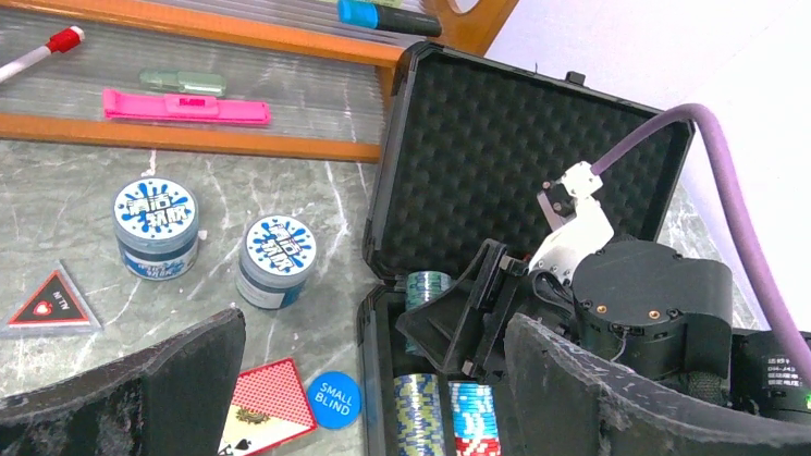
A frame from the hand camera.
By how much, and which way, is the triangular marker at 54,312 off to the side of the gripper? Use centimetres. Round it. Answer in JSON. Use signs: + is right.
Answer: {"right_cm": -26}
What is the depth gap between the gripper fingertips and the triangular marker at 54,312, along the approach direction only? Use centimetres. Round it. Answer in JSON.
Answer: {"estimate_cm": 12}
